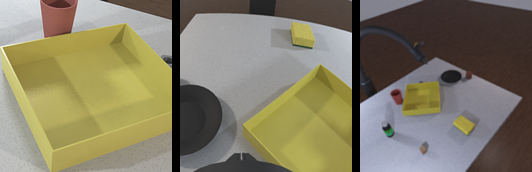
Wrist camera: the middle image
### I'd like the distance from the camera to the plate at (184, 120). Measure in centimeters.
29.5

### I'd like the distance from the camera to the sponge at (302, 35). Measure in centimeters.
48.9

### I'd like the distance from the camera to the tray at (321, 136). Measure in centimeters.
31.3

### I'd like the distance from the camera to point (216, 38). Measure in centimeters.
49.3

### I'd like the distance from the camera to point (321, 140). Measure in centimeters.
30.7

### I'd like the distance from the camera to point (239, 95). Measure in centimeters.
35.7

